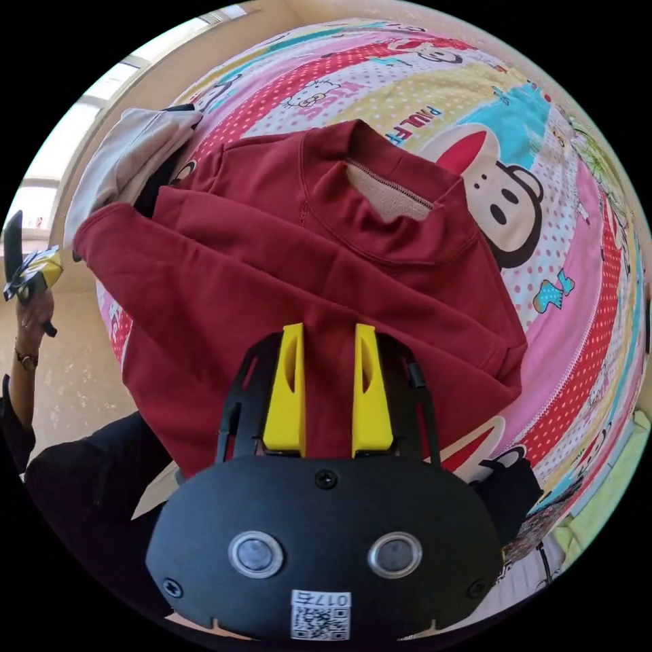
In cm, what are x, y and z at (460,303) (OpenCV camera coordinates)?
(13.2, -2.9, 15.7)

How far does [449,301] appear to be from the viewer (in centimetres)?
16.0

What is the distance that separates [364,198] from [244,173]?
16.1cm

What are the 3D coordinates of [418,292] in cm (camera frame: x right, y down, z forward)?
(8.6, -3.7, 16.0)

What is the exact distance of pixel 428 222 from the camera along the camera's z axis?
0.15m

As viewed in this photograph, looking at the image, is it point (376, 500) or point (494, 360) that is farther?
point (494, 360)

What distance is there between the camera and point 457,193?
0.428 feet

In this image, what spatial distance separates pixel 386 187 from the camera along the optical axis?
0.16 meters

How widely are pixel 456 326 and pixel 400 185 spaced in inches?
6.16

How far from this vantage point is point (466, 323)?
0.15 metres

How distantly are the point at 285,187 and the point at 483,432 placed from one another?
0.38 m

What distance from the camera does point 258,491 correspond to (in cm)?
4.0

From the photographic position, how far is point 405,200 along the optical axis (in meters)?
0.16

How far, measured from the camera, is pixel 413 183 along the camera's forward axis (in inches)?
5.98

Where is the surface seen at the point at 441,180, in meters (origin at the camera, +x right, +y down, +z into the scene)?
(0.121, -0.157, 0.138)

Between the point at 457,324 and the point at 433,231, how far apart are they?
90 mm

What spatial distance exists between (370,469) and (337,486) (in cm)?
1.1

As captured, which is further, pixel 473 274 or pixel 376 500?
pixel 473 274

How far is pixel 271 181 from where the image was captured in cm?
17.8

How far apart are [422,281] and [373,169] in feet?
0.45
